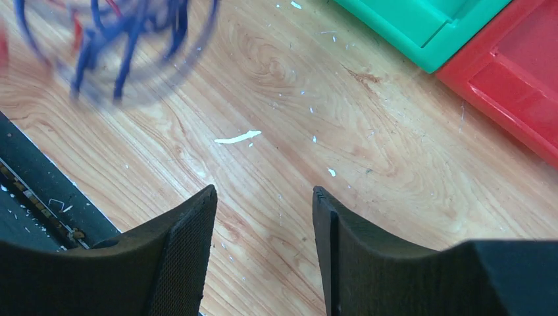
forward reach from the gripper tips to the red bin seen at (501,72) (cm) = 5.3
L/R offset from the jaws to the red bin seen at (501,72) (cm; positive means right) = +12.9
